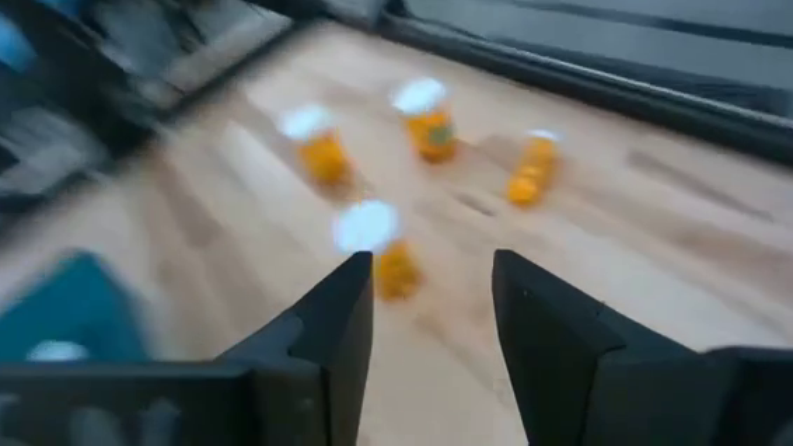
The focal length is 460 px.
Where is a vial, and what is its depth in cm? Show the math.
Position in the image: (419, 101)
Edge pixels: (411, 81), (451, 157)
Size in the image = √((451 − 411)² + (157 − 81)²) = 86 px
Real size ≈ 7.8 cm
Distance = focal length × real size / size in the image = 460 × 7.8 / 86 = 41.7 cm
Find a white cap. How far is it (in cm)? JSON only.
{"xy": [367, 226], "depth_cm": 31.3}
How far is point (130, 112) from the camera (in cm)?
66.1
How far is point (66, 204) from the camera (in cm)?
66.3
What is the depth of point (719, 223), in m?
0.30
